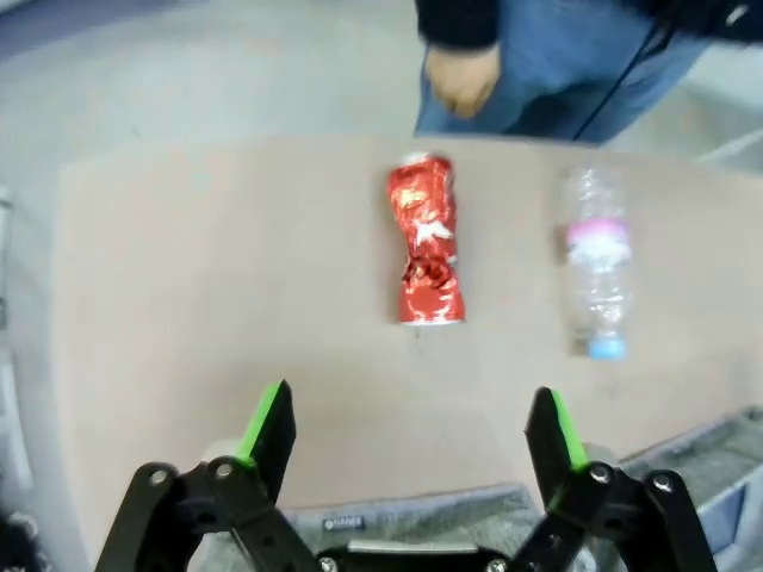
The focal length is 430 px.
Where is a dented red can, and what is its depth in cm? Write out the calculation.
Position in the image: (426, 242)
Edge pixels: (417, 154), (433, 323)
Size in the image = √((433 − 417)² + (323 − 154)²) = 170 px
Actual size ≈ 12.6 cm
Distance = focal length × actual size ÷ size in the image = 430 × 12.6 ÷ 170 = 31.9 cm
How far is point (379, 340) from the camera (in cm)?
33.6
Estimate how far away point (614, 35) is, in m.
0.37
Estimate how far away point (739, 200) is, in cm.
40.8
